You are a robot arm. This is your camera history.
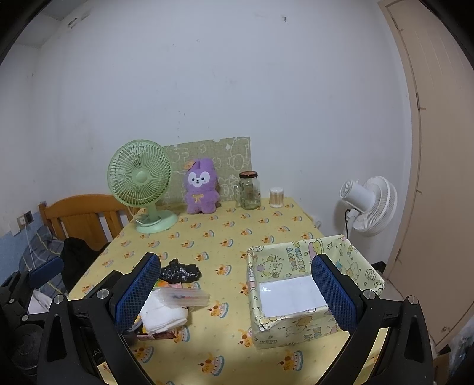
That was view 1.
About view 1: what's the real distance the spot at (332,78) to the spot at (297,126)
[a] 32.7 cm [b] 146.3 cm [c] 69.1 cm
[a] 32.7 cm
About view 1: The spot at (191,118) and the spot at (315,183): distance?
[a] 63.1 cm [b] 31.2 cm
[a] 63.1 cm
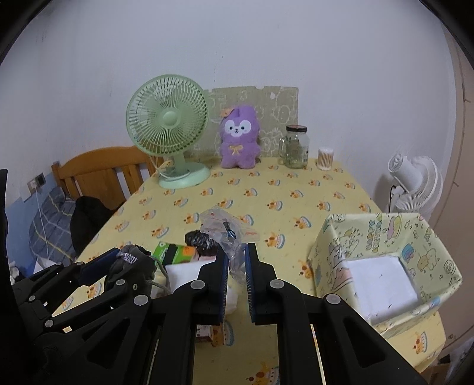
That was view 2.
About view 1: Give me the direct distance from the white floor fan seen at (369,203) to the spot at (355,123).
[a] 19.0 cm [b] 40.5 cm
[b] 40.5 cm
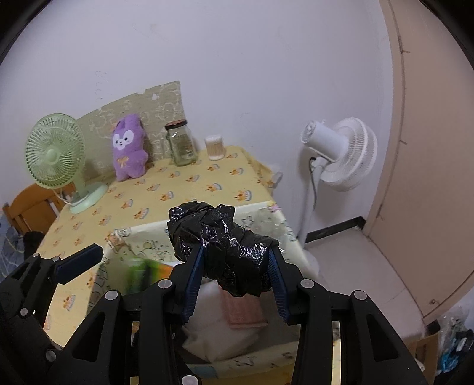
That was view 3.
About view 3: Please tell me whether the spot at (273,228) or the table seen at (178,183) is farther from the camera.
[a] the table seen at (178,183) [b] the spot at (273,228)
[a] the table seen at (178,183)
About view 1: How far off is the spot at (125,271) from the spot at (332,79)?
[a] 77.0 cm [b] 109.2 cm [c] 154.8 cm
[b] 109.2 cm
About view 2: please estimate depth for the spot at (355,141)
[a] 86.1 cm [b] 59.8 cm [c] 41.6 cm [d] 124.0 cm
[b] 59.8 cm
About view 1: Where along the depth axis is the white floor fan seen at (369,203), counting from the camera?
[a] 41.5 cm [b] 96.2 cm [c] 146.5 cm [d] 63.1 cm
[d] 63.1 cm
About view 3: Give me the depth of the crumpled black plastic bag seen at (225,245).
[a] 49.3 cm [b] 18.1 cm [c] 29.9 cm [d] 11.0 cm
[d] 11.0 cm
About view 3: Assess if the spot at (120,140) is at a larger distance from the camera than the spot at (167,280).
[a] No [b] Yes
[b] Yes
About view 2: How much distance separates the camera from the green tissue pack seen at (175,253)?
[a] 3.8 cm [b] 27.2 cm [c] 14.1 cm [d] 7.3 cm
[b] 27.2 cm
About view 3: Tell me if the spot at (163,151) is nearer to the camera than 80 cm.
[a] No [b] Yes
[b] Yes
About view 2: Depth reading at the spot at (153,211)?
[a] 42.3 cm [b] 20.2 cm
[a] 42.3 cm
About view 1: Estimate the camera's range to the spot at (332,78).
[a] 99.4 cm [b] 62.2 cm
[b] 62.2 cm
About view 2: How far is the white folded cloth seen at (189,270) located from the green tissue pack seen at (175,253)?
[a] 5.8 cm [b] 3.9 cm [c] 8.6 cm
[a] 5.8 cm
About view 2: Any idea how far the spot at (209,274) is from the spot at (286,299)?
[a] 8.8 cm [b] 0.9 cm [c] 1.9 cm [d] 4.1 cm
[d] 4.1 cm
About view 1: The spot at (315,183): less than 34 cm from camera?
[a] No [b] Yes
[a] No
